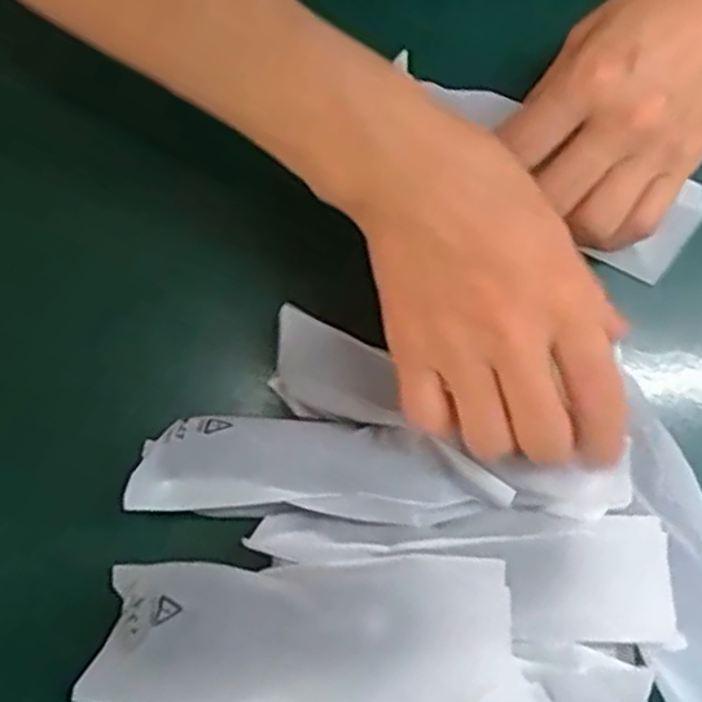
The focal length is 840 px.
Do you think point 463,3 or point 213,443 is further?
point 463,3

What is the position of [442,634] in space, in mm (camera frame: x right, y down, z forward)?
(33, 101, 305)

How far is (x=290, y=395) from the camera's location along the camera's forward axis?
13.87 inches

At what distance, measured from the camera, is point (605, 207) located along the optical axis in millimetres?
332

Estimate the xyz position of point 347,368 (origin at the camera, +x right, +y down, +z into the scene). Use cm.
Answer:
(-0.1, 0.7, 35.0)

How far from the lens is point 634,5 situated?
31.9cm

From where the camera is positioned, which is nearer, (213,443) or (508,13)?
(213,443)

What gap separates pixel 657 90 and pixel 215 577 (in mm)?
250

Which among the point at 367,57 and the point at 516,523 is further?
the point at 516,523

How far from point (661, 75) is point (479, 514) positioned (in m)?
0.182

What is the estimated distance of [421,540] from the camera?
0.328 m

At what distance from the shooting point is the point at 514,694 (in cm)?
29.6

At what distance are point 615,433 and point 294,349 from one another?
132mm

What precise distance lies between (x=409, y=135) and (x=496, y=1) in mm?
169

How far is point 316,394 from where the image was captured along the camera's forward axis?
1.147 feet

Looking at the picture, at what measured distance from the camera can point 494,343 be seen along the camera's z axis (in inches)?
11.39

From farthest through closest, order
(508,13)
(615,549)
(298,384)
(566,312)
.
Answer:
(508,13)
(298,384)
(615,549)
(566,312)

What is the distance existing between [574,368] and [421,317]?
56 millimetres

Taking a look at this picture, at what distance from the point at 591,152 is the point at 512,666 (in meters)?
0.193

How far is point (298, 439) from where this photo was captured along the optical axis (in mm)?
341

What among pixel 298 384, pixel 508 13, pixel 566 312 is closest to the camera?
pixel 566 312

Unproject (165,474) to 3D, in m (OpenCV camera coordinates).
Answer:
(-0.072, 0.048, 0.334)

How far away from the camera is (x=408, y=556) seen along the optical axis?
320 millimetres
